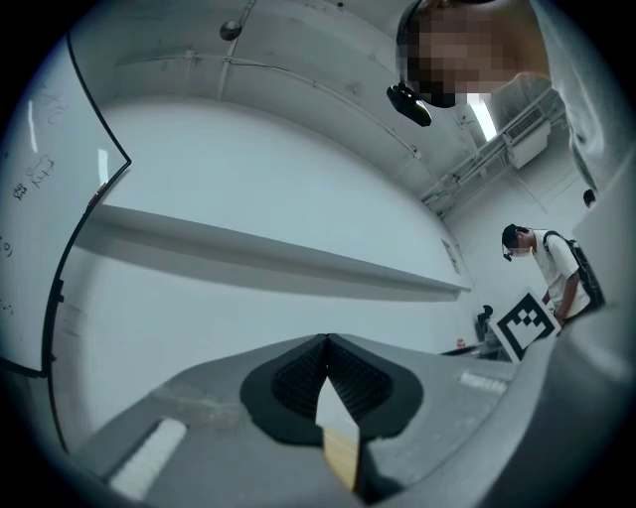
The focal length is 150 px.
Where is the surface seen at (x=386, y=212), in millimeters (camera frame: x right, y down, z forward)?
(530, -348, 1131)

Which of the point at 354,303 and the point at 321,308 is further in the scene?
the point at 354,303

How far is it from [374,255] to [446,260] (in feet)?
4.67

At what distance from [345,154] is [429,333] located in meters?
1.88

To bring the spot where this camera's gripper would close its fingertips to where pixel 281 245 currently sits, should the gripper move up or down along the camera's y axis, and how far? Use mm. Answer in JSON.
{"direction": "up", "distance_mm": 93}

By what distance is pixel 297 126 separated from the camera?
1229 millimetres

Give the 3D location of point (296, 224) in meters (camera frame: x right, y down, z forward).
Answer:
(-0.101, -0.131, 0.619)

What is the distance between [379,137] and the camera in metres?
1.39

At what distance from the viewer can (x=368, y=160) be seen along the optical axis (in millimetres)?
1664

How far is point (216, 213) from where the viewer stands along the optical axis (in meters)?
0.46

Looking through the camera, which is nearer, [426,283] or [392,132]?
[426,283]

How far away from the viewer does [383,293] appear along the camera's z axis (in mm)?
924

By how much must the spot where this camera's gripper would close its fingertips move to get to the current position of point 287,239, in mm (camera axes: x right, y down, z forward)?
(-134, -115, 453)

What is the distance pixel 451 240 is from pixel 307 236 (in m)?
2.82

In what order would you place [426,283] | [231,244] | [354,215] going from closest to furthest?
[231,244], [354,215], [426,283]

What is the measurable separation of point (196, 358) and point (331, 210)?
2.846 ft

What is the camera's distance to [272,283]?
622mm

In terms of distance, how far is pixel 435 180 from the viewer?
1.81 m

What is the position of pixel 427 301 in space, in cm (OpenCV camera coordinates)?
(97.9, 41.7, 116.8)

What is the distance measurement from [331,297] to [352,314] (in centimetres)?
14.7

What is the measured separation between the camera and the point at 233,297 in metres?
0.52

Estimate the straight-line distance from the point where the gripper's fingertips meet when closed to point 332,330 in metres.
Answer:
0.61

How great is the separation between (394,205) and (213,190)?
1.40m

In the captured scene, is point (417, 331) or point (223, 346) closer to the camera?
point (223, 346)

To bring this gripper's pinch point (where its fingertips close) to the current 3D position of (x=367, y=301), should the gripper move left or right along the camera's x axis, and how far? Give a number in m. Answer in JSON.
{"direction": "right", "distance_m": 0.262}

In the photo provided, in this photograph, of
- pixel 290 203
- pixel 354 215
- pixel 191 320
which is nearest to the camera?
pixel 191 320

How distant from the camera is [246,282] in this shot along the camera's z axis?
571mm
